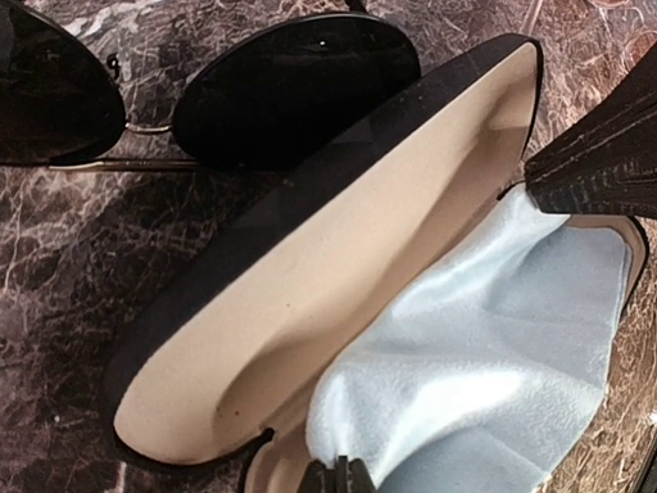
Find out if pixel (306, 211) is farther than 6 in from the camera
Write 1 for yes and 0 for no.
0
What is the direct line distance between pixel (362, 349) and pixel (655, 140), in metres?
Best guess: 0.092 m.
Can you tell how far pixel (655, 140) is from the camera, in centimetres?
8.8 cm from the camera.
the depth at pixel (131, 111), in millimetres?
Depth: 113 mm.
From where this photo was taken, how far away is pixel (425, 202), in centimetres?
I'd estimate 11.5 cm.
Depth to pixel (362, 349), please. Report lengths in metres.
About 0.106 m from the camera.
